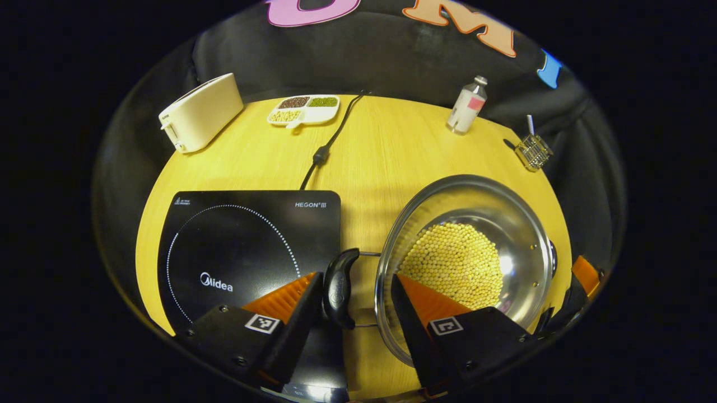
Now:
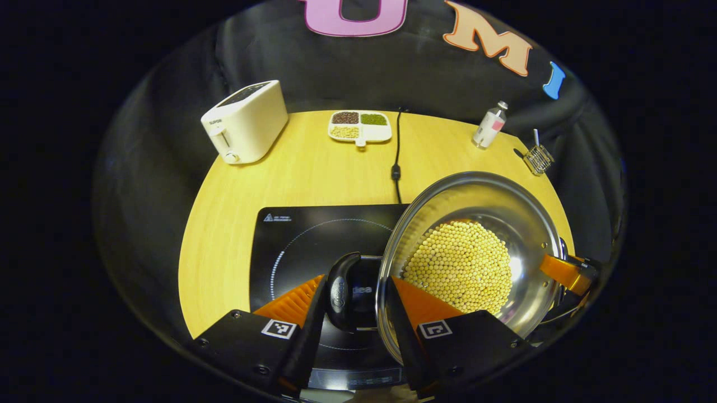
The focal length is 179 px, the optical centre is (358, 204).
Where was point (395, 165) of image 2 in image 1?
[323, 147]
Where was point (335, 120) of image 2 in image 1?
[282, 105]
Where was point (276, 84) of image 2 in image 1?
[228, 77]
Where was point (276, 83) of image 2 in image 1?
[229, 76]
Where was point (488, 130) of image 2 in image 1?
[464, 110]
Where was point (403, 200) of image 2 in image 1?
[320, 185]
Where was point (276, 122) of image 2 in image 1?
[226, 112]
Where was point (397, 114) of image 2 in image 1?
[356, 96]
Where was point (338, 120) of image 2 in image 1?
[284, 105]
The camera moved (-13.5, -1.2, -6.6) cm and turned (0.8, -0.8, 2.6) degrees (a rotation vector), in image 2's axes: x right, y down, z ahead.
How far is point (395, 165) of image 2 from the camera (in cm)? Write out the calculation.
Same point in image 1: (323, 147)
Lens distortion: too large to triangulate
Estimated depth ≈ 35.4 cm
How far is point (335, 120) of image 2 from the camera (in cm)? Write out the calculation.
Same point in image 1: (282, 105)
Lens distortion: too large to triangulate
Estimated depth ≈ 43.5 cm
